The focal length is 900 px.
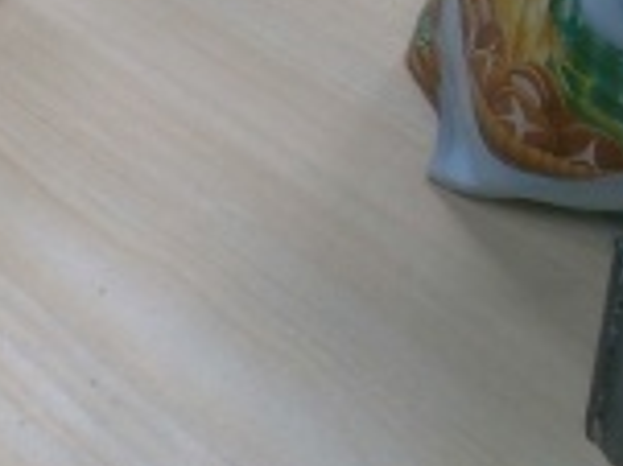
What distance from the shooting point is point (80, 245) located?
6.88 inches

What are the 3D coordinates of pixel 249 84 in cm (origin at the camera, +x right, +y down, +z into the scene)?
(-1.5, -3.4, 20.8)

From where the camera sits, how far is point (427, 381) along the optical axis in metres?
0.17

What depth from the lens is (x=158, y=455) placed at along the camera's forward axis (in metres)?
0.15

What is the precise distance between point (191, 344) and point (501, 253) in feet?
0.22

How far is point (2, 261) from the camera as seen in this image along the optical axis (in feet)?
0.56

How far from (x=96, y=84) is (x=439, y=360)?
0.10 m

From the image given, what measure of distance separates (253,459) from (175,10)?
0.386ft

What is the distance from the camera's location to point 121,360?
16.1cm

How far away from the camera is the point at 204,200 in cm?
18.6

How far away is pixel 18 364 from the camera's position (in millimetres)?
157

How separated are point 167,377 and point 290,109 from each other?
7.3cm

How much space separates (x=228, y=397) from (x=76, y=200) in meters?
0.05

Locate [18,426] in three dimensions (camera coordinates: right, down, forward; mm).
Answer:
(-51, 34, 150)

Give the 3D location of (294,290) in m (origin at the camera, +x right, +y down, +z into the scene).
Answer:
(-0.004, 0.011, 0.176)

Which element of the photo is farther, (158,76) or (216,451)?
(158,76)

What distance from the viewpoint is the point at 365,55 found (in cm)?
21.9

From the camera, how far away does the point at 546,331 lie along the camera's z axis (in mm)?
179

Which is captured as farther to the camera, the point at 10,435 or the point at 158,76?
the point at 158,76

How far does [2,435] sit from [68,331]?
0.02 m

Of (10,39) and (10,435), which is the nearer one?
(10,435)
